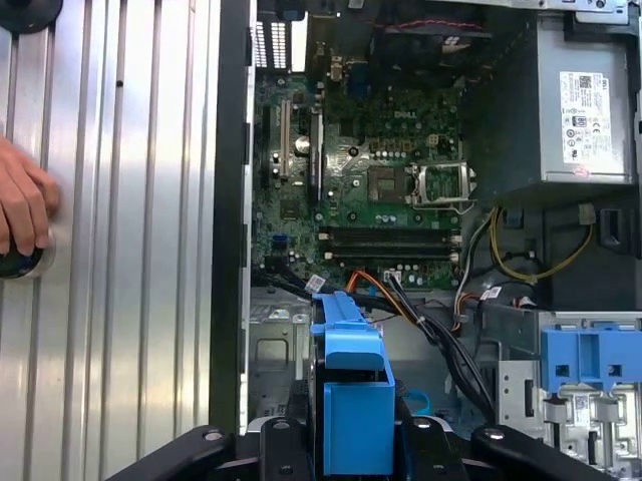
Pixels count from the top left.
1. Camera distance of the spot at column 67, row 67?
[1] 64 inches
[2] 18 inches
[3] 34 inches
2
2. Camera distance of the spot at column 582, row 165?
[1] 26 inches
[2] 37 inches
[3] 18 inches
[4] 13 inches
4
3. Camera distance of the spot at column 148, row 326?
[1] 8 inches
[2] 18 inches
2
4. Camera distance of the spot at column 287, row 297?
[1] 17 inches
[2] 30 inches
1
5. Camera distance of the spot at column 66, row 285?
[1] 11 inches
[2] 17 inches
[3] 47 inches
[4] 29 inches
2
